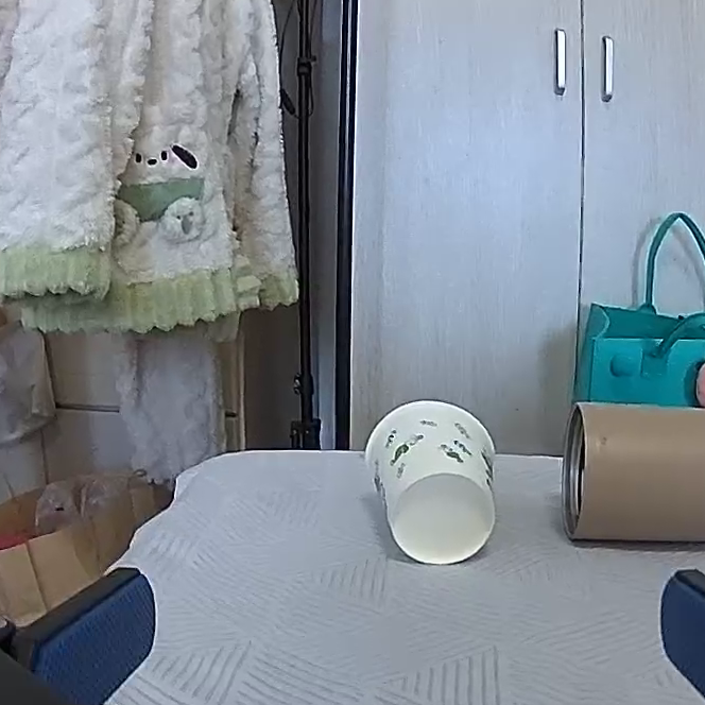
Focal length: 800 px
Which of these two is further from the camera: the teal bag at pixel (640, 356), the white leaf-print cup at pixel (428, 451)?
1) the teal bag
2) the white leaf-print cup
1
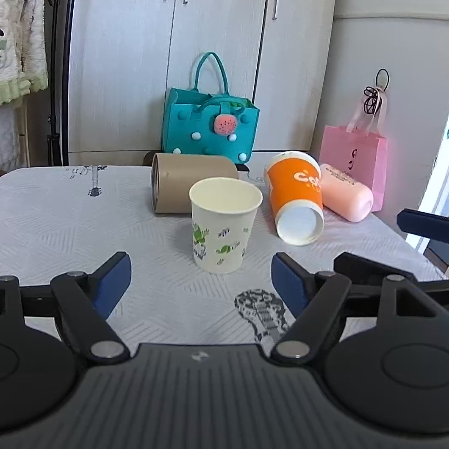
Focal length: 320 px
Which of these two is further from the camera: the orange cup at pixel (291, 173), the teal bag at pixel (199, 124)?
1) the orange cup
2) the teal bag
2
